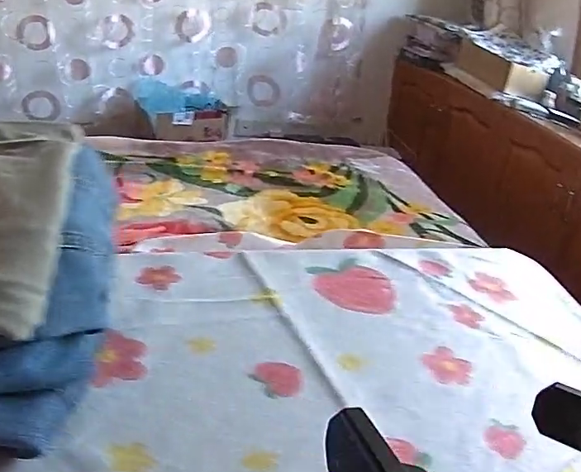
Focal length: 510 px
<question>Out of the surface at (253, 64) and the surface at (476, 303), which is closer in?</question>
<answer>The surface at (476, 303)</answer>
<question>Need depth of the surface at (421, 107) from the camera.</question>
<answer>About 2.2 meters</answer>
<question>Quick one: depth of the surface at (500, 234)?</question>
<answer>About 1.8 meters</answer>
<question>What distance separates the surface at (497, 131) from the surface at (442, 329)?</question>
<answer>About 1.6 meters</answer>
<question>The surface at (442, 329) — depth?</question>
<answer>About 0.4 meters</answer>
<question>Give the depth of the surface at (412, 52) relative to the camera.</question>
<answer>About 2.2 meters</answer>
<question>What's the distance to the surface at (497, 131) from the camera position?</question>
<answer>About 1.8 meters</answer>
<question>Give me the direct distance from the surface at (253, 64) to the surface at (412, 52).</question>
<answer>About 0.7 meters</answer>
